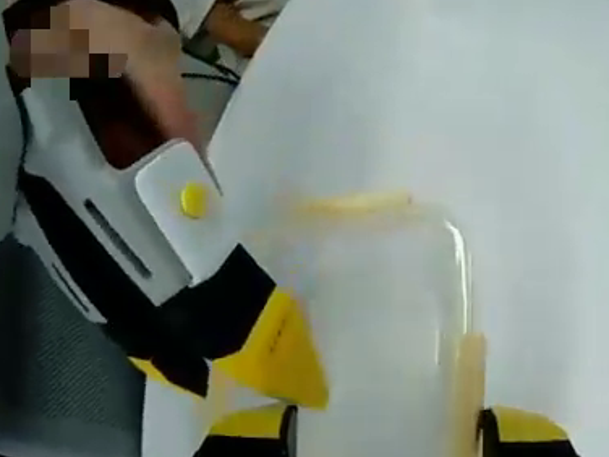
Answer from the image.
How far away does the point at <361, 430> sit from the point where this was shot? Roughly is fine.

0.17 m

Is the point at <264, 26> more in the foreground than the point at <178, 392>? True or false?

false

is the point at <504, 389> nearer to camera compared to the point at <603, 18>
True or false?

true

